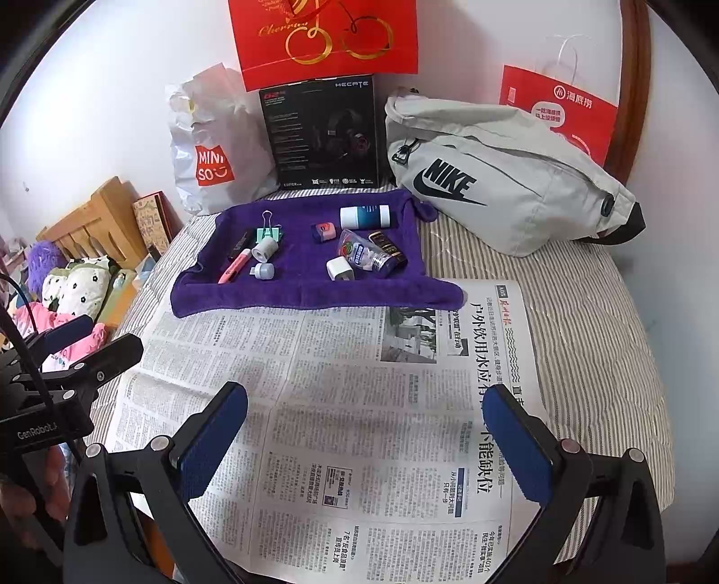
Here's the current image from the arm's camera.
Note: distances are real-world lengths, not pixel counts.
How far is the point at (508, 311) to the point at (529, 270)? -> 11.1 centimeters.
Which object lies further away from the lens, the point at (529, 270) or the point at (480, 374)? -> The point at (529, 270).
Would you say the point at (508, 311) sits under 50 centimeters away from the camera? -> Yes.
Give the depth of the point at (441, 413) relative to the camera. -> 24.3 centimeters.
